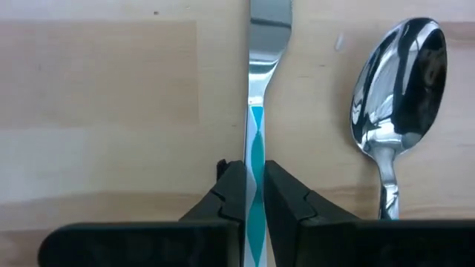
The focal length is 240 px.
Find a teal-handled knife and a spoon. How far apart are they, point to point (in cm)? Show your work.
Teal-handled knife: at (263, 44), depth ~ 10.1 cm
Spoon: at (398, 74), depth ~ 8.9 cm
Difference in the image plane ~ 5.2 cm
Depth difference = 10.1 - 8.9 = 1.2 cm
Straight-line distance = sqrt(difference in the image plane**2 + depth difference**2) = sqrt(5.2**2 + 1.2**2) = 5.3 cm
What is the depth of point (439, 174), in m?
0.115
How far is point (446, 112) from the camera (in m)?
0.112
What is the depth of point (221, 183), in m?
0.081
